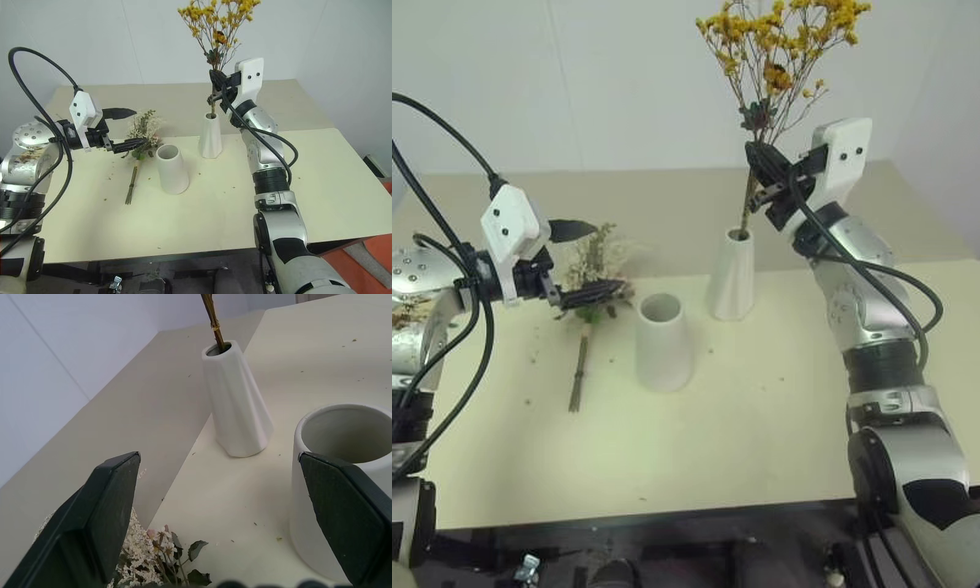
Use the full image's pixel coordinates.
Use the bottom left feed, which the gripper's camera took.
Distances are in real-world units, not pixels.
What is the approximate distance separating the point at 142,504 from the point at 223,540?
135 millimetres

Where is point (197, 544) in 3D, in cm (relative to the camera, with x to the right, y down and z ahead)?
(0.1, 11.1, 26.7)

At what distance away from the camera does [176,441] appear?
0.418 m

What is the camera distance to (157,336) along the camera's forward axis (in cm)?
90.4

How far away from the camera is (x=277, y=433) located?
0.345 metres

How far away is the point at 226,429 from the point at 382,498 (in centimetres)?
24.7

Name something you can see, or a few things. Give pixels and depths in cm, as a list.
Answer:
- sprigs [161,563]: 22.7 cm

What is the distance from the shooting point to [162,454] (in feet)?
1.326

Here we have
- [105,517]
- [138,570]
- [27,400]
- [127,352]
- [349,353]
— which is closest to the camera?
[105,517]

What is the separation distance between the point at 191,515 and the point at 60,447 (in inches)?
15.98

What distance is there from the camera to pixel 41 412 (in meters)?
0.578

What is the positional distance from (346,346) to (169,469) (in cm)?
38.6

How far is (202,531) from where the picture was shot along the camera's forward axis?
27.9cm

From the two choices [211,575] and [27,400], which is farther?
[27,400]

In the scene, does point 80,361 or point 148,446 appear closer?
point 148,446

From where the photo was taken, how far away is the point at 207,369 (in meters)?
0.266

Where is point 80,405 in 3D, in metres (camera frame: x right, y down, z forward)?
(-0.322, -0.110, 0.665)

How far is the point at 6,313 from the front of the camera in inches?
19.74
